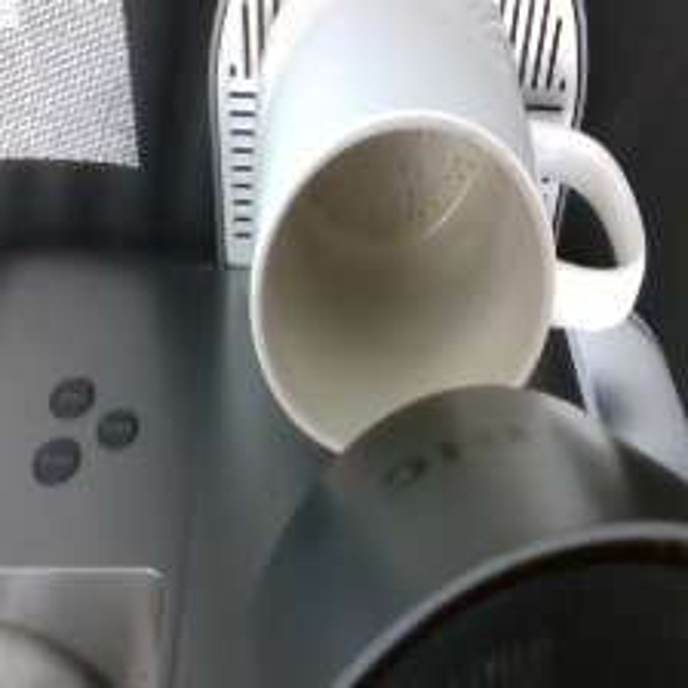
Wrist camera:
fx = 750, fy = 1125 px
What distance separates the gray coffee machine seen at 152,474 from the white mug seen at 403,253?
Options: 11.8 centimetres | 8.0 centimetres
11.8 centimetres
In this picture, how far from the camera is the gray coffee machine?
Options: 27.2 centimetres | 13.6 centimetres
27.2 centimetres
